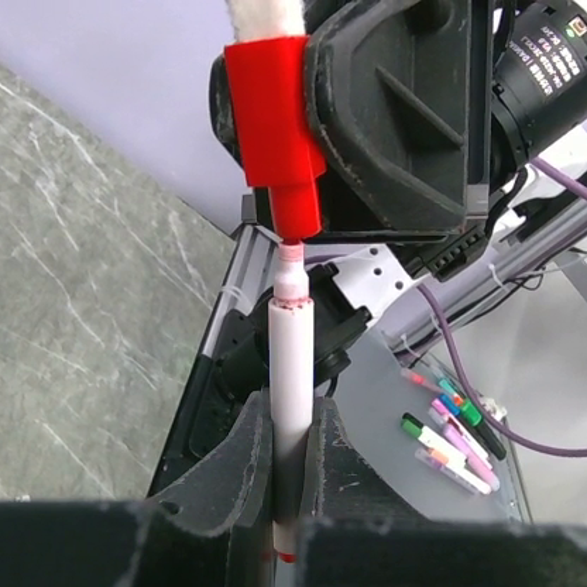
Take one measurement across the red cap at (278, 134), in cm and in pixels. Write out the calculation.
Real size ≈ 3.3 cm
Endpoints: (265, 39), (293, 240)
Size in pixels = √((293 − 265)² + (240 − 39)²) = 203 px
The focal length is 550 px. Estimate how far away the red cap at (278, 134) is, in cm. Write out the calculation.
Distance from the camera = focal length × real size ÷ size in pixels = 550 × 3.3 ÷ 203 = 8.9 cm
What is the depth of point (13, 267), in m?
0.44
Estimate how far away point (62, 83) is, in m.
0.64
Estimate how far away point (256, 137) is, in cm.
9.3
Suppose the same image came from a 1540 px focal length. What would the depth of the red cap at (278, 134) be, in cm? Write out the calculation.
Distance from the camera = focal length × real size ÷ size in pixels = 1540 × 3.3 ÷ 203 = 25.0 cm
